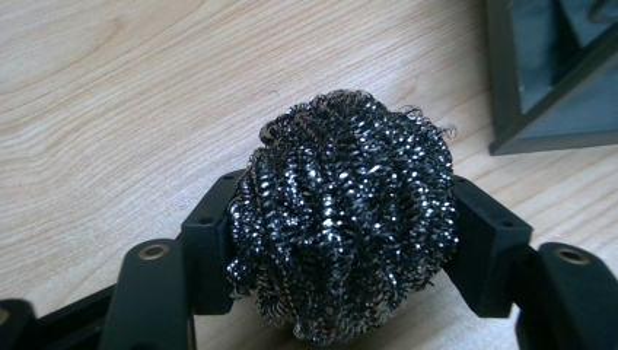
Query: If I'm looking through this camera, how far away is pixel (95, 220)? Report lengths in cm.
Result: 11.2
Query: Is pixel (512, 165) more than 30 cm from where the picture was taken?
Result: nope
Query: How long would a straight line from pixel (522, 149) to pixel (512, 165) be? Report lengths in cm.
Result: 0.7
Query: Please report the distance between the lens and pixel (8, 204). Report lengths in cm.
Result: 11.3
